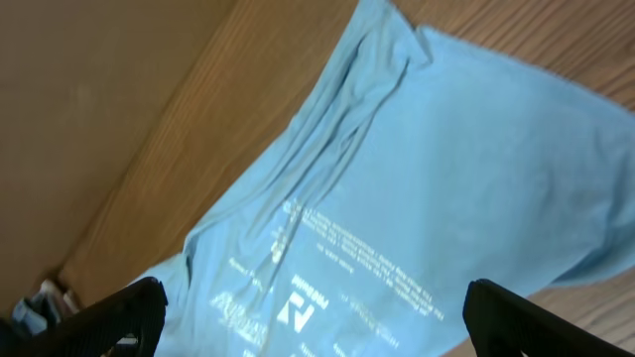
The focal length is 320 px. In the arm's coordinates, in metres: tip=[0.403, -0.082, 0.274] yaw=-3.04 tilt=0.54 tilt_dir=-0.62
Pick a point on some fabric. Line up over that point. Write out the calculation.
Fabric: at (442, 178)
Going straight down, the gripper lands at: (422, 191)
Gap right in the image: about 0.019 m
Gap up in the image: about 0.015 m
Image right, in the arm's axes = (cos(yaw), sin(yaw)) = (cos(-3.04), sin(-3.04)) = (-0.995, -0.101)
Image up, in the arm's axes = (-sin(yaw), cos(yaw)) = (0.101, -0.995)
Move = gap right * image right + gap up * image up = 0.019 * (-0.995, -0.101) + 0.015 * (0.101, -0.995) = (-0.017, -0.017) m
Goal = tip + move = (0.403, -0.082) + (-0.017, -0.017) = (0.386, -0.099) m
Length of the move = sqrt((-0.017)^2 + (-0.017)^2) = 0.024 m
Lined up to begin with (within 0.02 m)? 0.024 >= 0.02, so no
